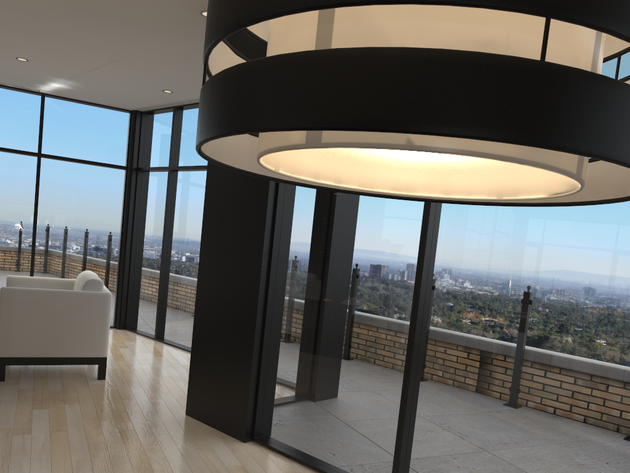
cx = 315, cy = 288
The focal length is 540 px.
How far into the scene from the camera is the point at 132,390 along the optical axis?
14.5ft

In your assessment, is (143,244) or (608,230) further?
(143,244)

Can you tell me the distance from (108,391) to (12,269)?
302 centimetres

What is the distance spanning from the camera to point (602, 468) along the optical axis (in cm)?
223

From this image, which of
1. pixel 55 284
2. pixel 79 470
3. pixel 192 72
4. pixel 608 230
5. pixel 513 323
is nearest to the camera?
pixel 608 230

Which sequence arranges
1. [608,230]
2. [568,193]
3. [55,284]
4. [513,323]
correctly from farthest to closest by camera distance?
[55,284]
[513,323]
[608,230]
[568,193]

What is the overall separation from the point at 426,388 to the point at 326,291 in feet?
2.73

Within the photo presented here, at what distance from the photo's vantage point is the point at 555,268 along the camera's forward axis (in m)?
2.37

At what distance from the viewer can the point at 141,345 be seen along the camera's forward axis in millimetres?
6122

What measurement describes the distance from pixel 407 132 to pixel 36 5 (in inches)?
166

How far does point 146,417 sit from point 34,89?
449 cm

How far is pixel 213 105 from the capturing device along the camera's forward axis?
0.54 m

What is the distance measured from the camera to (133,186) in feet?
22.2

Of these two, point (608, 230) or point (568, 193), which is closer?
point (568, 193)

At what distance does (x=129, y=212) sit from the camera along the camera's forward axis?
6.77m

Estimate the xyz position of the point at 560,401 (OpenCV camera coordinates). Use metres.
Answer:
(1.06, 0.49, 2.35)

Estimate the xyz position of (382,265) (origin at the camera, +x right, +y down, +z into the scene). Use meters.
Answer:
(0.37, -0.13, 2.96)

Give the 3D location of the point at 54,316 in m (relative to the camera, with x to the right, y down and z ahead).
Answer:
(-2.10, 0.23, 4.38)

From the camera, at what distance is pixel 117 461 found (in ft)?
10.0

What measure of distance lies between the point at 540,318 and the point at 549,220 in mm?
432

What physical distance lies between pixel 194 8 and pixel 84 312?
2499 millimetres

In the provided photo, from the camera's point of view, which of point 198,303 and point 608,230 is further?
point 198,303

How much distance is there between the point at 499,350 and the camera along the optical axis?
8.30ft
